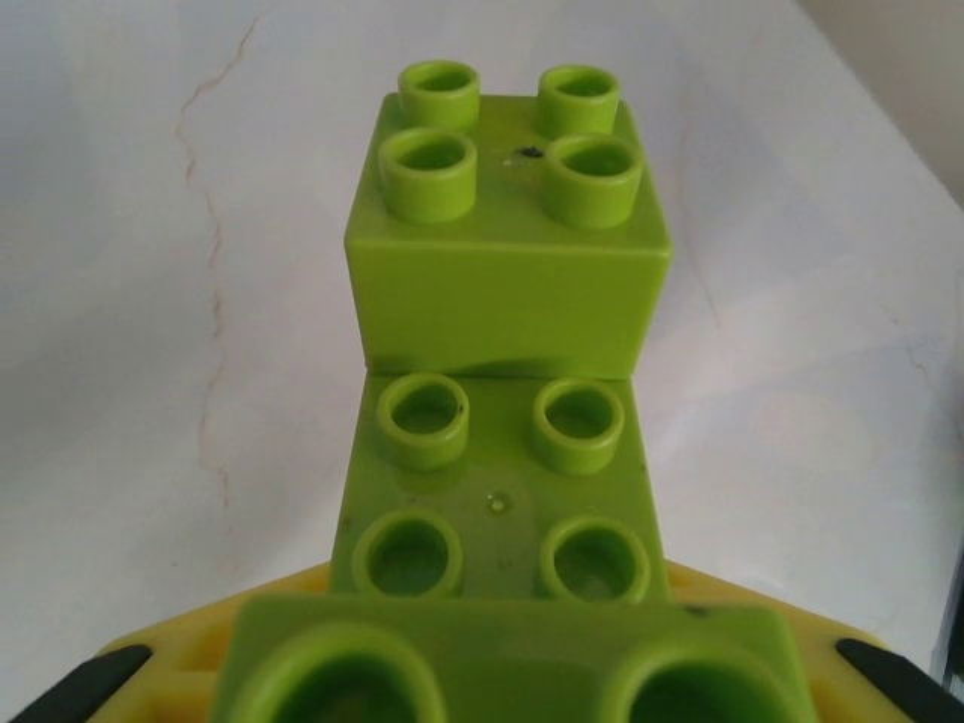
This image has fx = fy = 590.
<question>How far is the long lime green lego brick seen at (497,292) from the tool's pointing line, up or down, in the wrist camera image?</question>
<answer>5 centimeters up.</answer>
